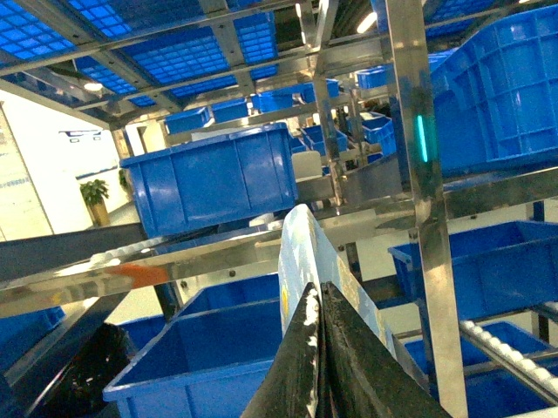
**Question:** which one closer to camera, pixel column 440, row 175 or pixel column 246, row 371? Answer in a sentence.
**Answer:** Between pixel column 440, row 175 and pixel column 246, row 371, the one that comes first in depth is pixel column 440, row 175.

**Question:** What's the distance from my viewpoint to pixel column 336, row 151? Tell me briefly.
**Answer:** Pixel column 336, row 151 sits 111.3 cm from the camera.

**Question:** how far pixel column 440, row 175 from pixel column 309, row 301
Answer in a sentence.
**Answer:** The Euclidean distance from pixel column 440, row 175 to pixel column 309, row 301 measures 36.8 cm.

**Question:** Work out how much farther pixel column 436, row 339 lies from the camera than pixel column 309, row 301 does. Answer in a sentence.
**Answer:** The distance from the camera to pixel column 436, row 339 minus the distance to pixel column 309, row 301 comes out to 37.6 cm.

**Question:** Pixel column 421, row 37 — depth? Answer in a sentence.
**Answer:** The camera's distance to pixel column 421, row 37 comes out to 36.8 cm.

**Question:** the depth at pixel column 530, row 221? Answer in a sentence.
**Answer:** Pixel column 530, row 221 lies at roughly 114.7 cm from the camera.

